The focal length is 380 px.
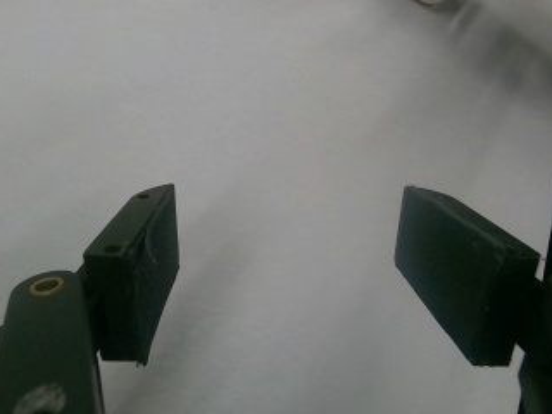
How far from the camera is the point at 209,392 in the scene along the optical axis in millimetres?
132

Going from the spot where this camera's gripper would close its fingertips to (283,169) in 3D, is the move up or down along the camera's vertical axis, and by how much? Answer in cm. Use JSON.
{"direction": "up", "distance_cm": 2.1}

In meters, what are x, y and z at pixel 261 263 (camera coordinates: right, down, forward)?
(-0.007, 0.024, 0.163)

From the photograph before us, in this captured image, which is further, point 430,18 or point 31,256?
point 430,18

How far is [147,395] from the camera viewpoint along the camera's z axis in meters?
0.124

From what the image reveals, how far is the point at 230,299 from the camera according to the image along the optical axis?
151 millimetres

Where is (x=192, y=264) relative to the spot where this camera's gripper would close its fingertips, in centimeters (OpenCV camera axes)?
(-3.7, 2.2, 4.0)

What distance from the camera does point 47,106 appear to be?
6.36 inches

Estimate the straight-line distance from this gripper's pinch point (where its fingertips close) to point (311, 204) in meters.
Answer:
0.077

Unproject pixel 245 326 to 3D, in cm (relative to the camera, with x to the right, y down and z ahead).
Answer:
(-1.2, 4.7, 14.8)

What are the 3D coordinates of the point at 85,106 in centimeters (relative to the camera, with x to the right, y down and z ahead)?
(-8.9, -4.7, 16.8)

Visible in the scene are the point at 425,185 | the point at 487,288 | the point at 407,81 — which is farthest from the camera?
the point at 407,81

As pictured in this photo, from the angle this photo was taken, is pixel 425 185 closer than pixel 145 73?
No

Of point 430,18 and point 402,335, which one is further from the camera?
point 430,18

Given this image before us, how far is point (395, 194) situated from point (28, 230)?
178mm

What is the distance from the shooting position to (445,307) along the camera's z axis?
9.0cm

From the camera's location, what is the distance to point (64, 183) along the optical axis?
14.8cm

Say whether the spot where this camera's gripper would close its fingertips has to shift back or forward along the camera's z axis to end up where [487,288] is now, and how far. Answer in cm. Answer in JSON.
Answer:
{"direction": "back", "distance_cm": 3.4}

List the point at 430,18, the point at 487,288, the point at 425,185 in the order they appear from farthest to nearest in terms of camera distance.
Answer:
the point at 430,18 → the point at 425,185 → the point at 487,288

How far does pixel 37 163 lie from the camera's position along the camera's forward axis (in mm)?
148

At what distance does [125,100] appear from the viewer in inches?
6.99

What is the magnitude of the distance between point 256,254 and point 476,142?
0.184m

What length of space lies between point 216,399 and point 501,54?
35.5cm

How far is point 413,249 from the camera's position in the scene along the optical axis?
0.107m

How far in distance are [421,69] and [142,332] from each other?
0.907 ft

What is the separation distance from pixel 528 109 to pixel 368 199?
0.637 ft
